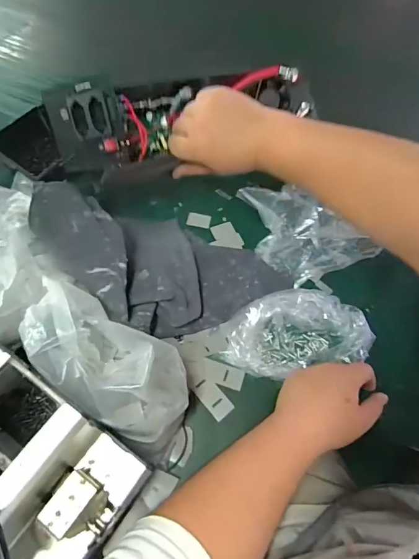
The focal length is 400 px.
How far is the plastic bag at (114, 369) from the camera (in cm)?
39.4
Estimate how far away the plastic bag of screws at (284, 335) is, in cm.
50.0
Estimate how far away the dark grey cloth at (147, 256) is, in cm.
50.6
